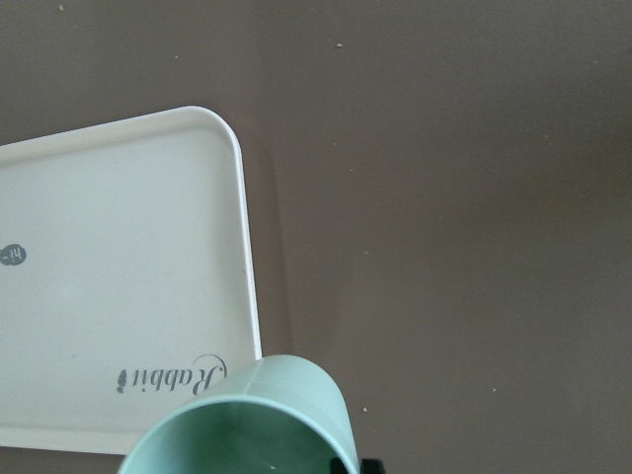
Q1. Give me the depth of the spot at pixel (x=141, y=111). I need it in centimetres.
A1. Approximately 31.0 cm.

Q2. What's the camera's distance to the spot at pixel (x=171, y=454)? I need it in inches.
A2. Approximately 6.7 in.

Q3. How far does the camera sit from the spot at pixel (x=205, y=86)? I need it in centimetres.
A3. Approximately 29.5 cm.

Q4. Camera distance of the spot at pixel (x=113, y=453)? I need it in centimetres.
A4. Approximately 31.8 cm.

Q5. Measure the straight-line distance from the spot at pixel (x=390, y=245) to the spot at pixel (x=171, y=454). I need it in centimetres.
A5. Approximately 15.3 cm.

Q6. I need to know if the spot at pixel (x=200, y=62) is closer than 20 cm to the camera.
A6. No.

